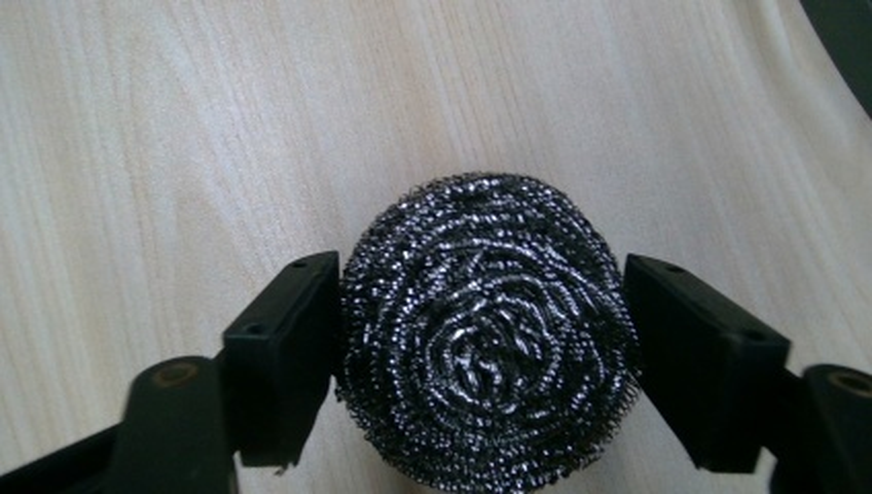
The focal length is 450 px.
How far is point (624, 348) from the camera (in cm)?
7.2
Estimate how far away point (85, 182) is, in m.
0.12
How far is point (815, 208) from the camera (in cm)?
11.3
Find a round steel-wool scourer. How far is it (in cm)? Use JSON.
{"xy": [488, 373], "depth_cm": 6.8}
